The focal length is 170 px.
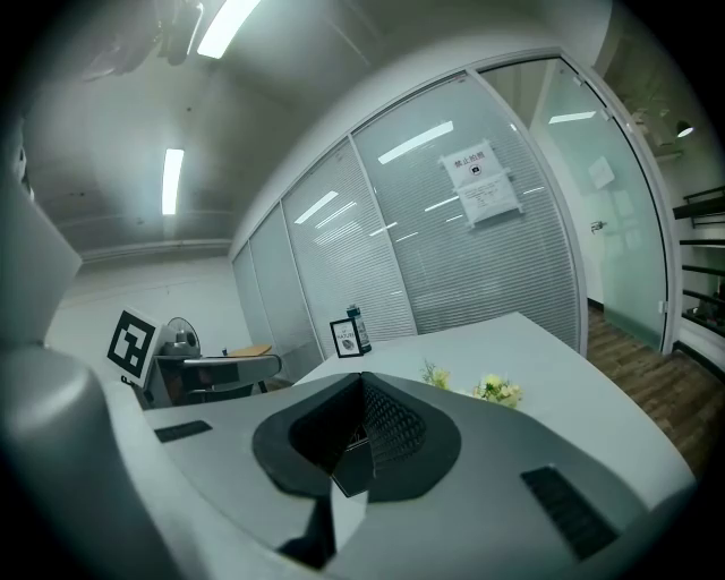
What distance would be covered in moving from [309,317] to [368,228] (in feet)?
3.73

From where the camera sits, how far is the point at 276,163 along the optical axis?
1792 millimetres

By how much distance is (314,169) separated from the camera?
1488 mm

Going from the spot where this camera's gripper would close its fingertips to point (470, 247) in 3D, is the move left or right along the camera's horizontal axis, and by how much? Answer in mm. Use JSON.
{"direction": "right", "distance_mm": 645}

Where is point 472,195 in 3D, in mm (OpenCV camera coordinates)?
(645, -551, 827)

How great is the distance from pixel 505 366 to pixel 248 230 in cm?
326.6

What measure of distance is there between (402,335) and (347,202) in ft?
3.79

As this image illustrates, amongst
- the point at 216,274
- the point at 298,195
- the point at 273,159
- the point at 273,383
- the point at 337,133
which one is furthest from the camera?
the point at 216,274

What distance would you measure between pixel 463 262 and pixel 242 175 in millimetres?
3559

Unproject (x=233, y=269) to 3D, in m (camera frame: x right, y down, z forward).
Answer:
(-2.696, -0.426, 3.081)

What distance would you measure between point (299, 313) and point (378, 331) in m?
1.04

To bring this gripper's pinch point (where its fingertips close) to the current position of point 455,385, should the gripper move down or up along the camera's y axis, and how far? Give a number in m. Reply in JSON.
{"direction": "down", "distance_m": 0.206}

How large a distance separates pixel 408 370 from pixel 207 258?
4.19 meters

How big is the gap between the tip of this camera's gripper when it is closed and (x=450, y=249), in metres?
1.06

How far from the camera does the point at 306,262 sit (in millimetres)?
1720

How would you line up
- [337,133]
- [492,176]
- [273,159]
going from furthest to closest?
1. [273,159]
2. [337,133]
3. [492,176]

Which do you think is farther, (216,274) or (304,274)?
(216,274)

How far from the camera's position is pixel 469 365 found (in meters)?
0.45

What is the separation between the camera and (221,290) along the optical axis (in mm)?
2916

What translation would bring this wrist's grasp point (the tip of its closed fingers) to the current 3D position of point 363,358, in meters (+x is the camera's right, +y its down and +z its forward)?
(0.008, 0.283, 0.689)

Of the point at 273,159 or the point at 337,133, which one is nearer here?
the point at 337,133

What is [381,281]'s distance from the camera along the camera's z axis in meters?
1.26

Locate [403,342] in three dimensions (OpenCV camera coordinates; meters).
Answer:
(0.209, 0.272, 0.837)

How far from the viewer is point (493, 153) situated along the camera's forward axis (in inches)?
27.46

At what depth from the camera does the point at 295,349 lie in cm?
211.7

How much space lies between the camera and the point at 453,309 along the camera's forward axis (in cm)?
101.1

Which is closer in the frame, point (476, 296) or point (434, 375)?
point (434, 375)
